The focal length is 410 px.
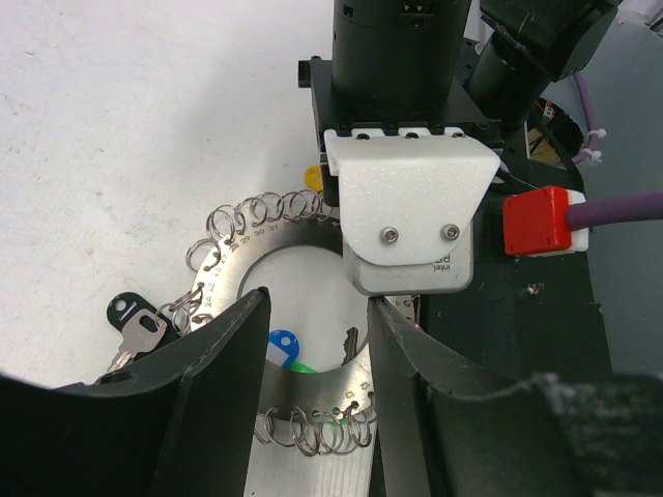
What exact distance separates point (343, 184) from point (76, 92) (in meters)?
0.29

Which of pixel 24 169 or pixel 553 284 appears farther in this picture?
pixel 553 284

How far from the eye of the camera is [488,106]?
0.34 meters

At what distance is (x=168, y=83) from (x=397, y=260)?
289mm

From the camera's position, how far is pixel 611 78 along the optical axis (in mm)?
459

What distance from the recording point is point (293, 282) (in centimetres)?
26.5

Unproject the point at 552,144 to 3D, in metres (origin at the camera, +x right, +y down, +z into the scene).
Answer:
(0.211, -0.103, 0.381)

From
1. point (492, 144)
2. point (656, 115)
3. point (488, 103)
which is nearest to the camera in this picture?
point (492, 144)

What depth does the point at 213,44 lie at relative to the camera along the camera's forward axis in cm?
36.3

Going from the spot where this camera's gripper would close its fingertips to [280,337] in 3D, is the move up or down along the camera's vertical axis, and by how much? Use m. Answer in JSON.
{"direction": "down", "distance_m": 0.033}

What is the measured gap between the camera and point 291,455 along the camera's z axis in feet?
0.71

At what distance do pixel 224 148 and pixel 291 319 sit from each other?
143 millimetres

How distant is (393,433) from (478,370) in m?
0.02

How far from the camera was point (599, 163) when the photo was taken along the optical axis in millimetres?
377

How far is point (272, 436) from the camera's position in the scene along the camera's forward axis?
8.62 inches

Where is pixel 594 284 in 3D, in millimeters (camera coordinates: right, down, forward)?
(202, 24, 308)

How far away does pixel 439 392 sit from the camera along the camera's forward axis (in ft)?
0.20

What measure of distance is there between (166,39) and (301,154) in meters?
0.17

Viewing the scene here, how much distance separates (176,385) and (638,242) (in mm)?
395

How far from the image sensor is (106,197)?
0.885 feet

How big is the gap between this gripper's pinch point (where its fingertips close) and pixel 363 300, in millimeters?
122

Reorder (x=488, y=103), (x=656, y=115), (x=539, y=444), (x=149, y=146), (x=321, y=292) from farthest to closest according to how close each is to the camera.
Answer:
(x=656, y=115), (x=488, y=103), (x=149, y=146), (x=321, y=292), (x=539, y=444)

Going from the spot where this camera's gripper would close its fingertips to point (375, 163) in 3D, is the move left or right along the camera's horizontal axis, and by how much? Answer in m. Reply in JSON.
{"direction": "right", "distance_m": 0.019}

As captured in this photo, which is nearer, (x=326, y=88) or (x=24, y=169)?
(x=326, y=88)

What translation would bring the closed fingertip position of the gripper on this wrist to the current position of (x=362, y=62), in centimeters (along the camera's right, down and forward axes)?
(1.8, -9.5, 1.5)

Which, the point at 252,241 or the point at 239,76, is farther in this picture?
the point at 239,76

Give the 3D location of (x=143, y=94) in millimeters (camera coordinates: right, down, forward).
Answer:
(-147, -125, 319)
